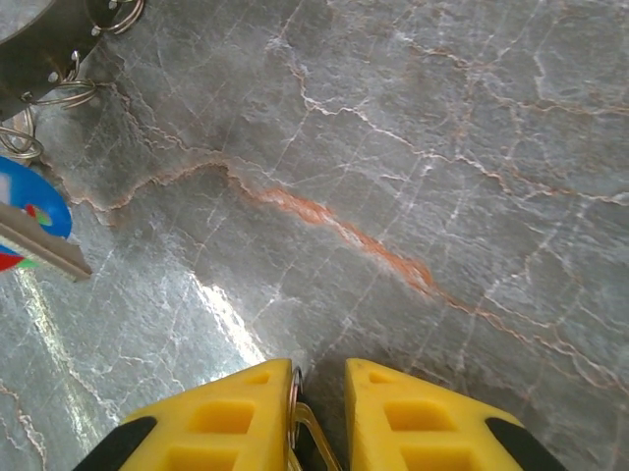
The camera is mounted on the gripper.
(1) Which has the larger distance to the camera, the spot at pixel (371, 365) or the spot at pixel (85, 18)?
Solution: spot at pixel (85, 18)
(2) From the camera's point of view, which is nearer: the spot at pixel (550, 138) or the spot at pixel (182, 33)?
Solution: spot at pixel (550, 138)
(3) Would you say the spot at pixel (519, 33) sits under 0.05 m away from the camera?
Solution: no
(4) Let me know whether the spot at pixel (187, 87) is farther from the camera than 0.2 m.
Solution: no
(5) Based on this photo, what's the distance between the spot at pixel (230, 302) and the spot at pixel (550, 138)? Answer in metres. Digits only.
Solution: 0.094
